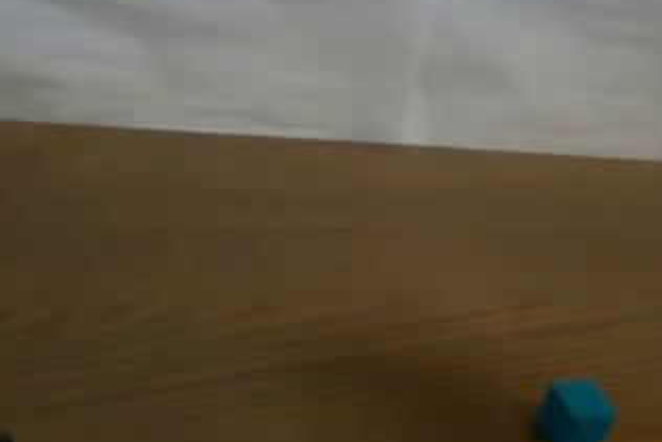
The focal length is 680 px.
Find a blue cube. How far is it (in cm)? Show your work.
Location: (575, 415)
Edges: (537, 416), (616, 416)
Apparent size = 616 - 537 = 79 px
Physical size: about 3.9 cm
Depth = focal length * physical size / apparent size = 680 * 3.9 / 79 = 33.6 cm
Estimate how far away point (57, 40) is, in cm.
56.2
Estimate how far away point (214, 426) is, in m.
0.330
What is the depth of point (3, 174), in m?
0.504
